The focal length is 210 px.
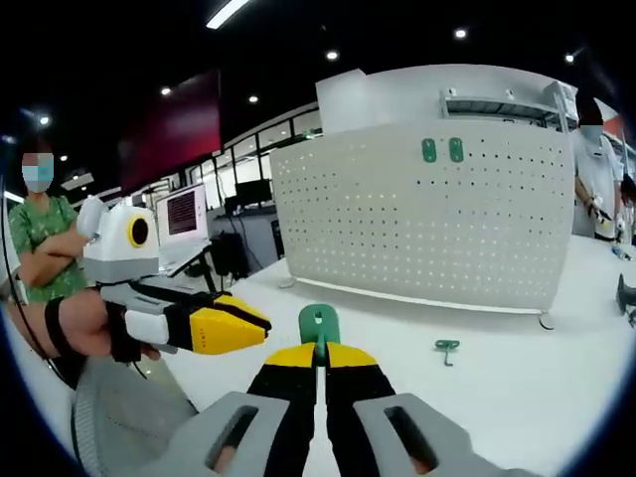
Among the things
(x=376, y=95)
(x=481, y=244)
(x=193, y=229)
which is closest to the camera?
(x=481, y=244)

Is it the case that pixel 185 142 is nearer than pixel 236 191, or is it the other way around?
pixel 185 142

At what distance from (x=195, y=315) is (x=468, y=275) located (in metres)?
0.435

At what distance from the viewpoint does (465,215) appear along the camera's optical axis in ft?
1.021

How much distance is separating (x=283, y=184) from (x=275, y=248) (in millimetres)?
1855

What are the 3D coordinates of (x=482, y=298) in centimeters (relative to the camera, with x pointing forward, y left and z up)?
(33.0, -33.3, -10.8)

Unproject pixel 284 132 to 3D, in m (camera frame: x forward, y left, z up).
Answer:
(3.884, 0.757, 2.367)

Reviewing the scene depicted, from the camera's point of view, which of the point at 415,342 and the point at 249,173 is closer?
the point at 415,342

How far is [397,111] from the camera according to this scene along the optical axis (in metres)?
2.184

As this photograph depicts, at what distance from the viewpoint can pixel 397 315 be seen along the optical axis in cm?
39.6

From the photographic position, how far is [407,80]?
1936 mm

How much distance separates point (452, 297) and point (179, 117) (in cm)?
96.7

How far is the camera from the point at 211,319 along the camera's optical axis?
108 millimetres

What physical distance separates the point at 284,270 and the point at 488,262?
590 millimetres

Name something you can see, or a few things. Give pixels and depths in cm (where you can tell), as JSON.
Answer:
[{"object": "monitor", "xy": [184, 213], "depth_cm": 72.4}, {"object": "white table", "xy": [547, 398]}, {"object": "green hook assembly", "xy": [318, 325], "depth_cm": 12.8}, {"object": "white perforated mounting plate", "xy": [427, 220], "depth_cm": 35.7}]

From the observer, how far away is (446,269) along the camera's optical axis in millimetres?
363

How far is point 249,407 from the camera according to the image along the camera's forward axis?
0.048 m

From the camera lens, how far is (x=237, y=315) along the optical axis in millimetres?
143
